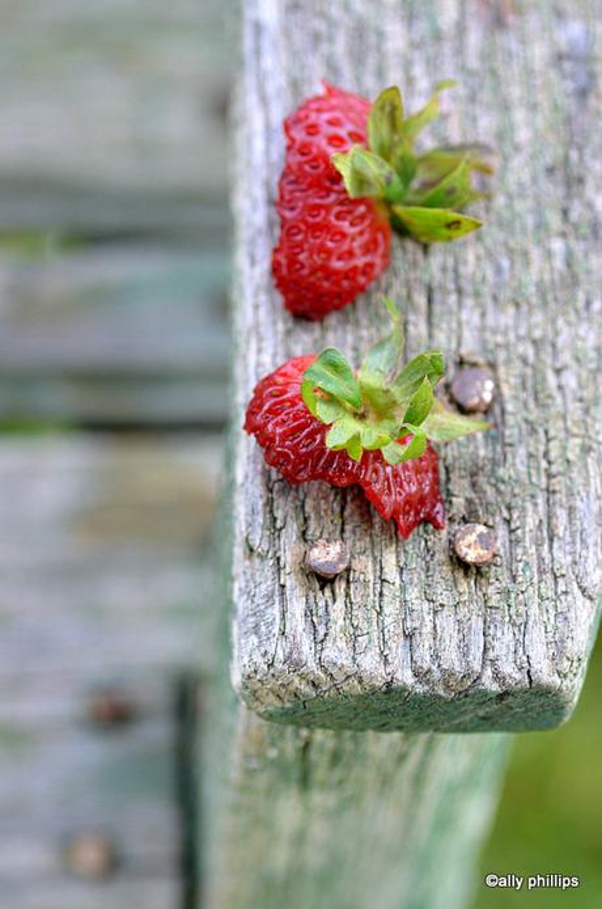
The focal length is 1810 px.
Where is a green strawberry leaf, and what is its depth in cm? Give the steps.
Location: (435, 223)
Opposite edges: (395, 216), (479, 227)
Span in the image = √((479 − 395)² + (227 − 216)²) = 85 px
Actual span ≈ 1.3 cm
Distance from the camera = focal length × actual span ÷ span in the image = 1810 × 1.3 ÷ 85 = 27.7 cm
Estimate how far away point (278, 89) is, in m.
0.297
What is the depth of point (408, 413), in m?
0.256
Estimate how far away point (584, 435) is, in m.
0.272
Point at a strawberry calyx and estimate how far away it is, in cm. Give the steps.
Location: (382, 400)
Opposite edges: (301, 380), (488, 426)
Span in the image = √((488 − 301)² + (426 − 380)²) = 193 px
Actual span ≈ 2.7 cm
Distance from the camera = focal length × actual span ÷ span in the image = 1810 × 2.7 ÷ 193 = 25.3 cm
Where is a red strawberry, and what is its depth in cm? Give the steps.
Location: (355, 439)
Opposite edges: (255, 389), (436, 457)
Span in the image = √((436 − 255)² + (457 − 389)²) = 193 px
Actual span ≈ 2.8 cm
Distance from the camera = focal length × actual span ÷ span in the image = 1810 × 2.8 ÷ 193 = 26.3 cm
